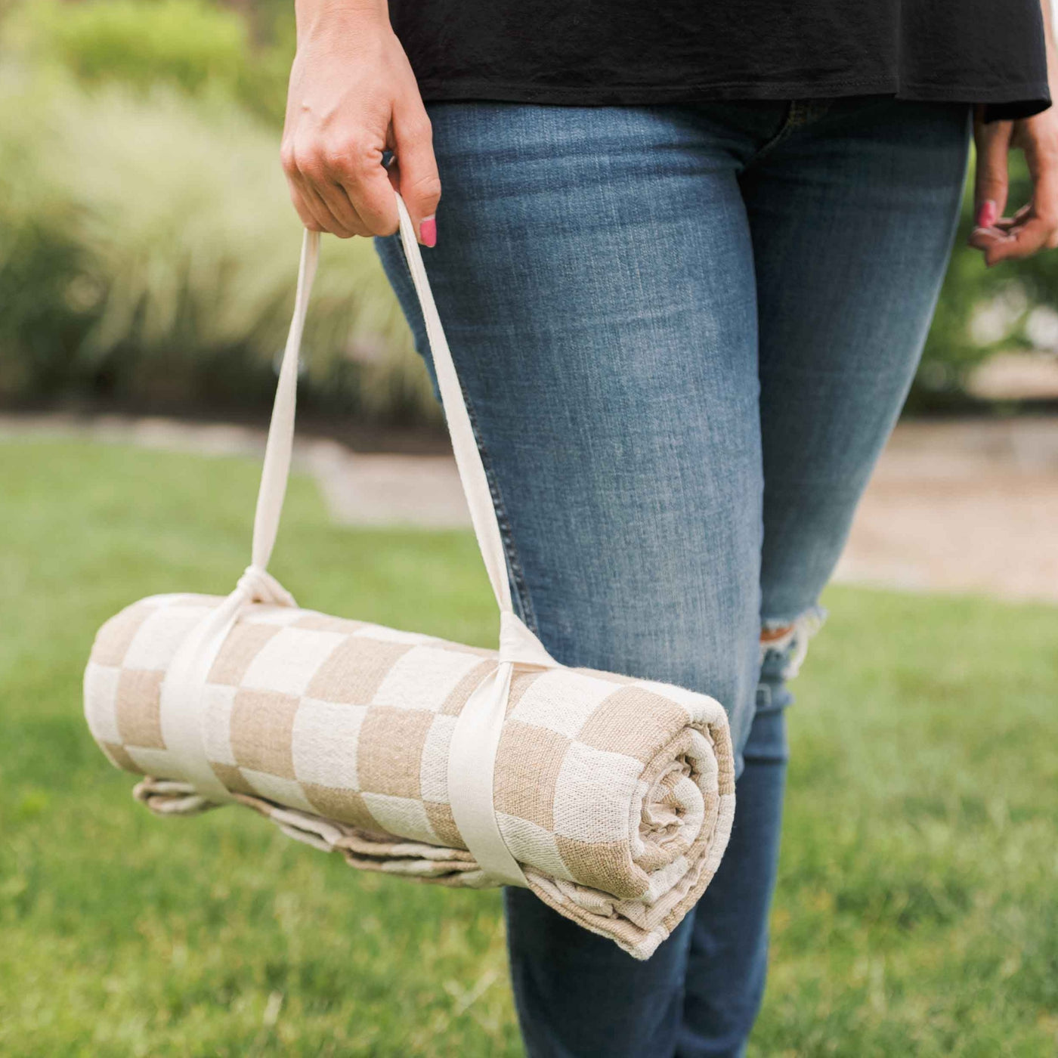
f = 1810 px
What's the overall length of the checkered throw blanket at column 386, row 759?
36 centimetres
